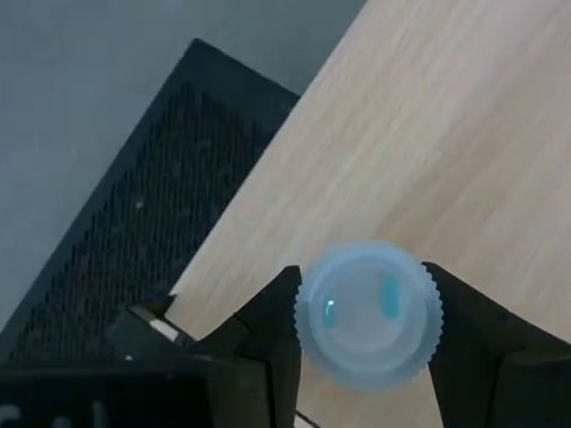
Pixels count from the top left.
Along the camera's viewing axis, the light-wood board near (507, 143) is 13.2 centimetres out.
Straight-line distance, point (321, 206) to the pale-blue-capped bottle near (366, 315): 6.1 centimetres.
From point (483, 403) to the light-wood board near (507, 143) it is 10.2 centimetres.
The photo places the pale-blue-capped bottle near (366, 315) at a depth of 8.2 centimetres.
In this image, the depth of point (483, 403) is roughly 6.2 centimetres.
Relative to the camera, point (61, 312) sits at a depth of 60.4 centimetres.
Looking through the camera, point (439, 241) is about 13.2 centimetres away.
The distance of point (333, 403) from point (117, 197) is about 54.2 centimetres.
